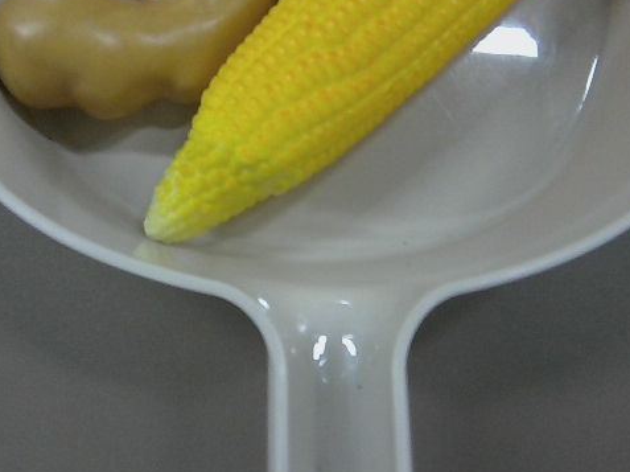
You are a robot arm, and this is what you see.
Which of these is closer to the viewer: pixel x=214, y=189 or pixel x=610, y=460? pixel x=214, y=189
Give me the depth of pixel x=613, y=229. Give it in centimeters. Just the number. 14.9
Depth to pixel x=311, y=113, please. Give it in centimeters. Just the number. 16.7
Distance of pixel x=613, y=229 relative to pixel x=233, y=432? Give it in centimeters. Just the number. 12.6
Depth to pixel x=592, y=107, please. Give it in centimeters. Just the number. 20.6
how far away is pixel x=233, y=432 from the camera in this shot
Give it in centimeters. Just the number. 19.6
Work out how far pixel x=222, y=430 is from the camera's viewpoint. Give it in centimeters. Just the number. 19.6
